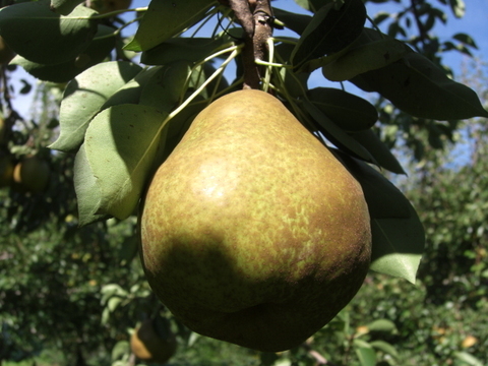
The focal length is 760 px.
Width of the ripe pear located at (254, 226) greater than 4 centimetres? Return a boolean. true
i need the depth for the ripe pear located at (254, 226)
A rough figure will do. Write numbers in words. twenty-five centimetres
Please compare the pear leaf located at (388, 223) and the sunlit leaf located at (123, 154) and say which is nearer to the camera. the sunlit leaf
